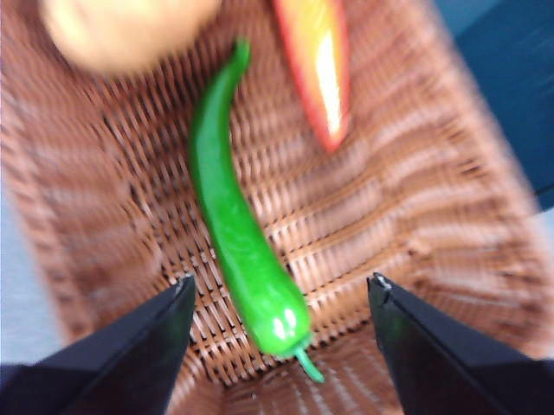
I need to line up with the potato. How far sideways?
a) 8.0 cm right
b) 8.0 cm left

b

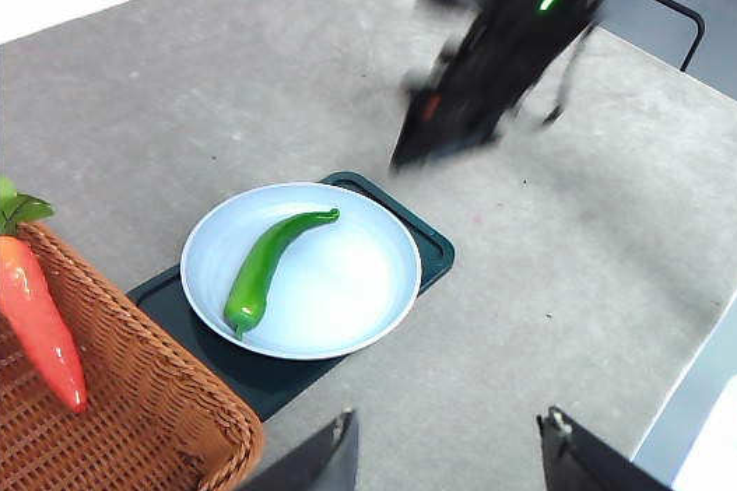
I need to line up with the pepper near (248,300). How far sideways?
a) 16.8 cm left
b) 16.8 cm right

a

